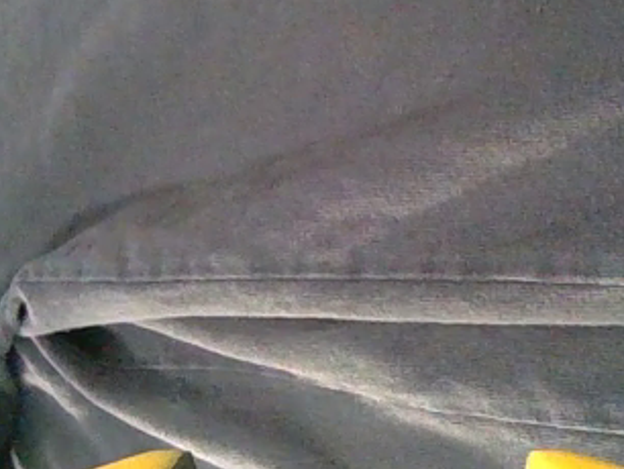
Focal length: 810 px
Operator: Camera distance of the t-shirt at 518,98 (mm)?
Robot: 172 mm
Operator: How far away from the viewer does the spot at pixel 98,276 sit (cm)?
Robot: 26.2 cm
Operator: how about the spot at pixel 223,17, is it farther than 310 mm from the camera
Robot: No
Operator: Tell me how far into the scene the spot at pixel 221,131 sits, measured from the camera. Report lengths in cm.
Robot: 24.5 cm
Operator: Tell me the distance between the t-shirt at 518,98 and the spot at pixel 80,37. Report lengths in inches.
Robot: 7.2 in
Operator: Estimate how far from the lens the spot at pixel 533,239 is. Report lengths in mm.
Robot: 175 mm
